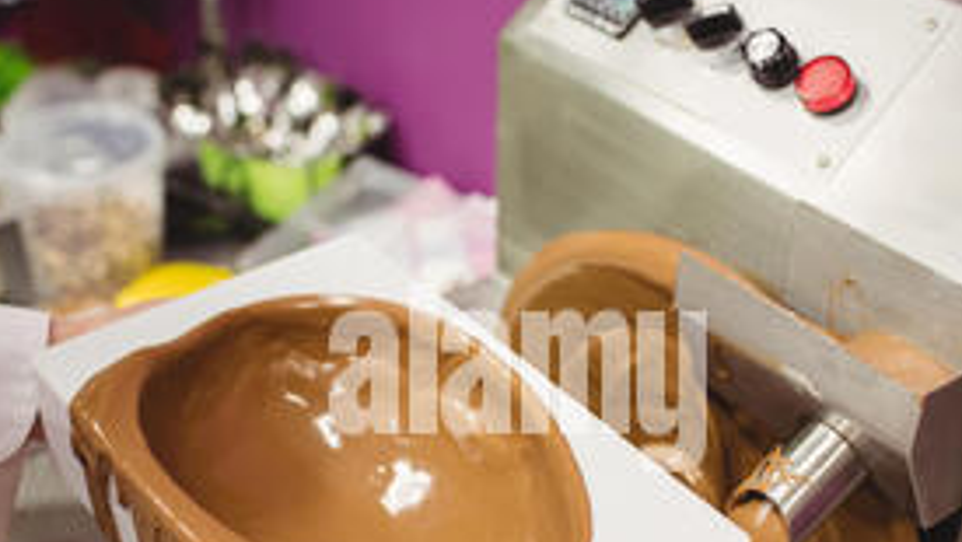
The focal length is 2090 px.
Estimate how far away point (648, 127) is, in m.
1.032
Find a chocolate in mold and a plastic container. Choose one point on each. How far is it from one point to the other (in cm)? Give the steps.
Chocolate in mold: pixel (334, 480), depth: about 96.8 cm
Plastic container: pixel (85, 197), depth: about 143.3 cm
Offset across the image: about 27.8 cm
Depth offset = 143.3 - 96.8 = 46.5 cm
Straight-line distance = sqrt(offset across the image^2 + depth offset^2) = sqrt(27.8^2 + 46.5^2) = 54.2 cm
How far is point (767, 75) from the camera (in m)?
0.988
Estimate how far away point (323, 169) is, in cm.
154.1
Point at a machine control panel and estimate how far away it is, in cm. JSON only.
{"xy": [708, 29], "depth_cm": 101.2}
